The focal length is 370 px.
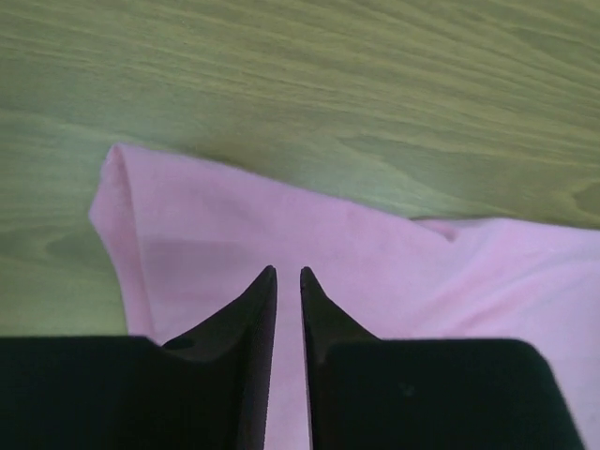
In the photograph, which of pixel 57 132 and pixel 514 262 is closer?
pixel 57 132

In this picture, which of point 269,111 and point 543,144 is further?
point 543,144

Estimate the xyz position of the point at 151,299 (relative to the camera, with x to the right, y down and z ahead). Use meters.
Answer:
(-0.078, 0.036, 0.188)

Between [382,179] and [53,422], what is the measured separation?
0.207m

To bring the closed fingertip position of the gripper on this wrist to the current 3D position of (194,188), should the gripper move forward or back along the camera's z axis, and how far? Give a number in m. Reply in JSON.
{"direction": "forward", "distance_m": 0.037}

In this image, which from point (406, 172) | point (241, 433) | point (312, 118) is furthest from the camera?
point (406, 172)

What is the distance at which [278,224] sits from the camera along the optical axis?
0.204 metres

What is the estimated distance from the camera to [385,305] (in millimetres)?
222

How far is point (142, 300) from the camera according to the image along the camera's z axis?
18.8cm

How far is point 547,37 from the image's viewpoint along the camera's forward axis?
0.242 metres

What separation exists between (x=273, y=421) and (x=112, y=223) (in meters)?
0.138

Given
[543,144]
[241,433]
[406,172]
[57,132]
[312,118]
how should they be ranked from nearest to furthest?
1. [241,433]
2. [57,132]
3. [312,118]
4. [406,172]
5. [543,144]

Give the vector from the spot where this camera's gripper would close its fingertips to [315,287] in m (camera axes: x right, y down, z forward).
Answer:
(0.011, 0.000, -0.029)

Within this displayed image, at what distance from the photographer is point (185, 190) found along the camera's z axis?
0.185 metres

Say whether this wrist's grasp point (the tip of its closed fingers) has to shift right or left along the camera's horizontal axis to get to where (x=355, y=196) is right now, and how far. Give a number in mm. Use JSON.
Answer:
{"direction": "right", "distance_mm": 38}

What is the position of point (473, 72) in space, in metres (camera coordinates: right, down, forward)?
(0.108, -0.099, 0.229)

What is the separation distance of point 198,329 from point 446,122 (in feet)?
0.668

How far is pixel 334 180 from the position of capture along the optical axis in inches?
8.31

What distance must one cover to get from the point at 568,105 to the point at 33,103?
1.060 feet

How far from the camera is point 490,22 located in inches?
8.98

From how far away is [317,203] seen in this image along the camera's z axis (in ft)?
0.685

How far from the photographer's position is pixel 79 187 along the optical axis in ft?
0.571

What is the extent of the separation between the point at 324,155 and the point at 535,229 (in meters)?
0.166

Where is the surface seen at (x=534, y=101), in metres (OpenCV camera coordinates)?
(0.157, -0.087, 0.246)

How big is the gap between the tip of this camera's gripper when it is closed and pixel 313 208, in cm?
6.8

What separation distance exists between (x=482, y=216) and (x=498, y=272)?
41 mm

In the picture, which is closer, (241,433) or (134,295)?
(241,433)
